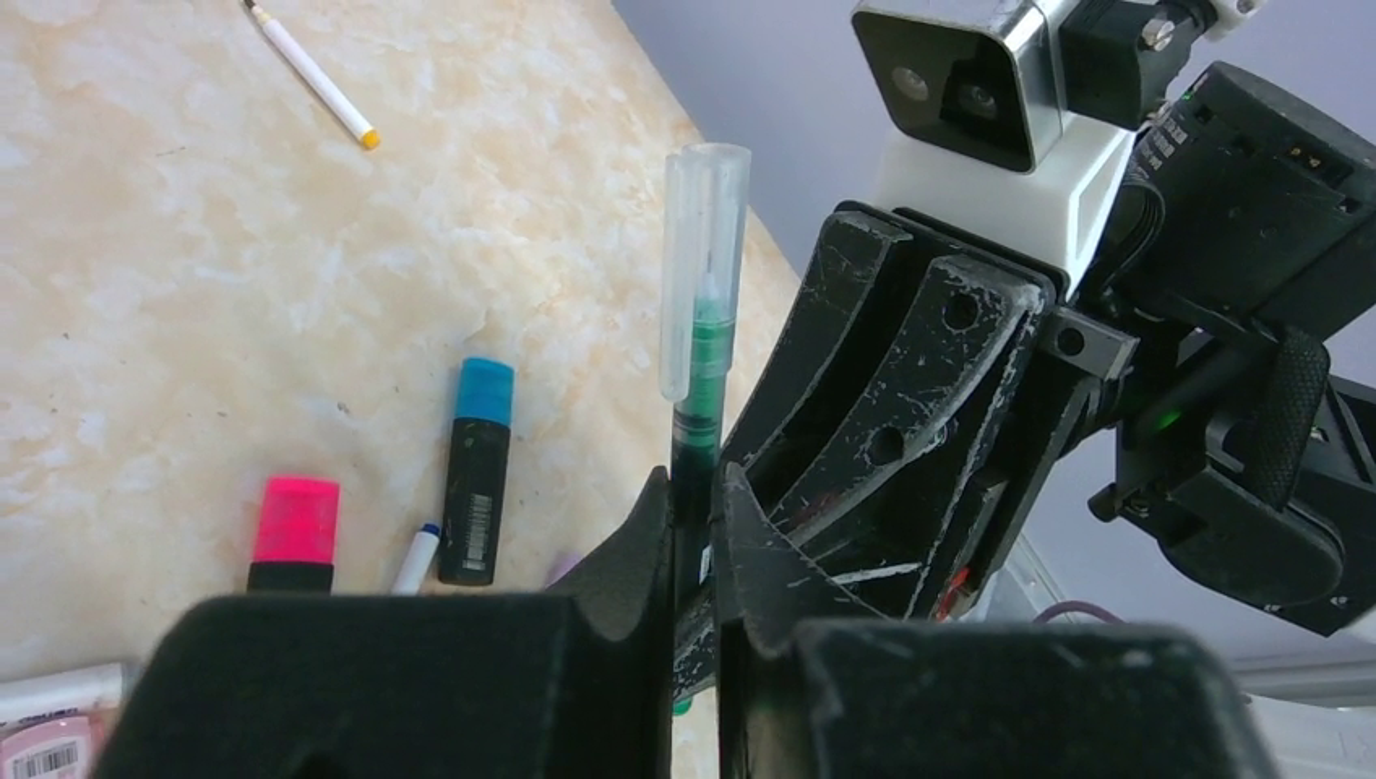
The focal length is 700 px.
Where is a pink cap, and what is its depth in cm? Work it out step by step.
Position in the image: (299, 515)
Endpoints: (293, 560), (300, 477)
Apparent size = sqrt((300 - 293)^2 + (560 - 477)^2) = 83 px
True size ≈ 3.1 cm
Depth = focal length * true size / apparent size = 700 * 3.1 / 83 = 26.1 cm
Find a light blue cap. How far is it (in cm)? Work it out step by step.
Position in the image: (484, 374)
Endpoints: (459, 388), (512, 395)
Apparent size = sqrt((512 - 459)^2 + (395 - 388)^2) = 53 px
True size ≈ 2.5 cm
Depth = focal length * true size / apparent size = 700 * 2.5 / 53 = 33.0 cm
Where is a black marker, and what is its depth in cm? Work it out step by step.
Position in the image: (479, 438)
Endpoints: (447, 469), (505, 475)
Apparent size = sqrt((505 - 447)^2 + (475 - 469)^2) = 58 px
True size ≈ 2.5 cm
Depth = focal length * true size / apparent size = 700 * 2.5 / 58 = 30.2 cm
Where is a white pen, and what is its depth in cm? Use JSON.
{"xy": [299, 60], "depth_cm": 34.3}
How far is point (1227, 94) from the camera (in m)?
0.176
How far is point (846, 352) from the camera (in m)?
0.169
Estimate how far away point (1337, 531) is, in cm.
20.0
